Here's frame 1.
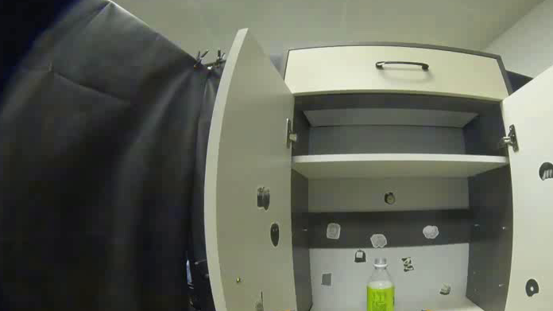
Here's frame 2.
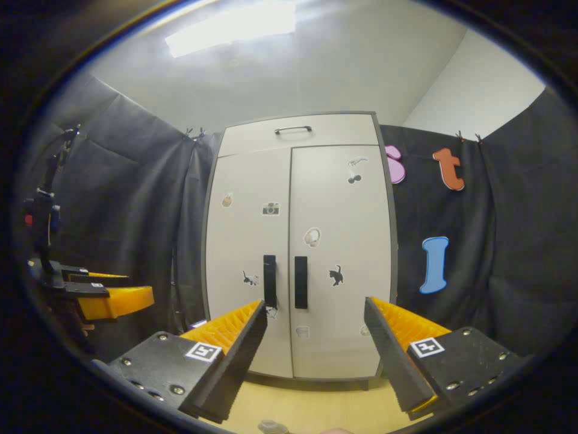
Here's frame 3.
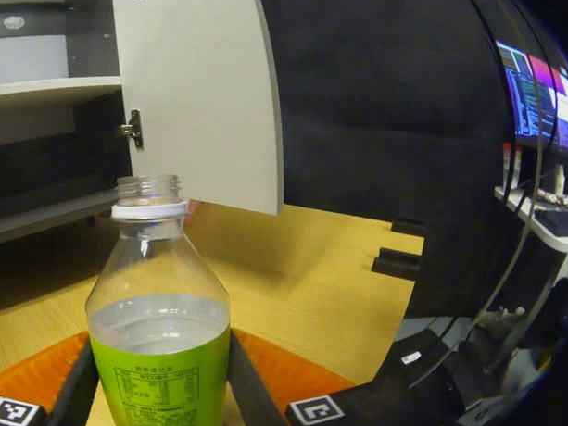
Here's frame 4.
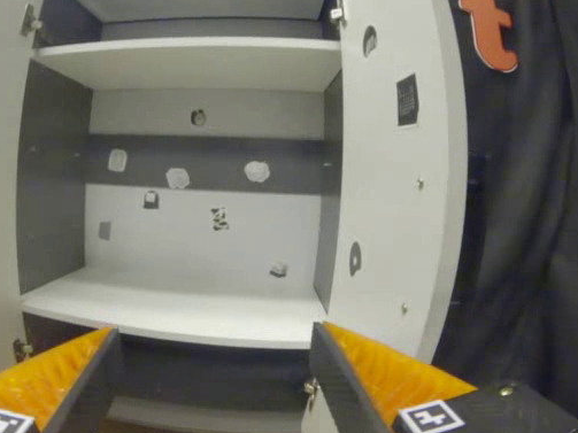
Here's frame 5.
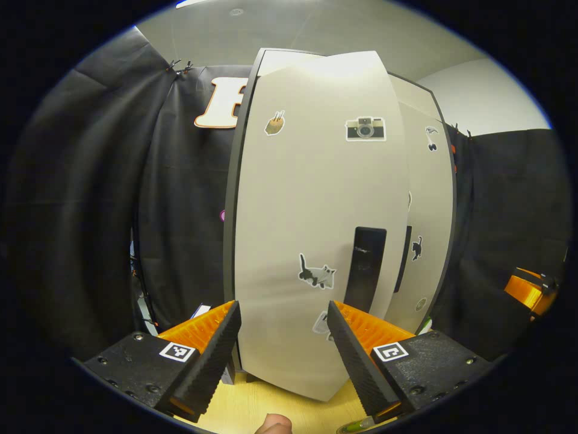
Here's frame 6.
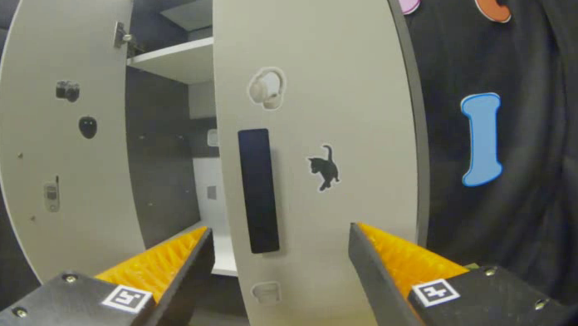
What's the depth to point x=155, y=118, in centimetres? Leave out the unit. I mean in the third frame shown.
33.7
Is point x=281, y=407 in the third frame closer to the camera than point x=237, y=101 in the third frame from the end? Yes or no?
Yes.
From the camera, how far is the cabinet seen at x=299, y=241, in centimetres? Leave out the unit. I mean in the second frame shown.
44.4
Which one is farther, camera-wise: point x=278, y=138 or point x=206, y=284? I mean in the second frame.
point x=278, y=138
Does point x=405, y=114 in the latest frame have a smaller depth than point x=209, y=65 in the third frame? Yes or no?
No.
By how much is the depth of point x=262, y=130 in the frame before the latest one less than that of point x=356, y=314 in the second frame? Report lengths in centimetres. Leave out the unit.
8.7
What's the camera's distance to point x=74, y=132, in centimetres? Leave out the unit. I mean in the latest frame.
29.7
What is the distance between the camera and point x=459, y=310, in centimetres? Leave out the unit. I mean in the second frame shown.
58.9
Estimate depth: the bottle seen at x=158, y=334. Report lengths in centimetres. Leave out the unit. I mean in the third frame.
9.0
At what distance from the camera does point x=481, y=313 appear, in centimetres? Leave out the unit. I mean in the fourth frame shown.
93.4
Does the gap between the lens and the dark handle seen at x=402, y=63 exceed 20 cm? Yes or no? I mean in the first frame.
Yes.
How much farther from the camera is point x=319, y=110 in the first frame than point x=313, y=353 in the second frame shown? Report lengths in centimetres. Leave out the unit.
25.2
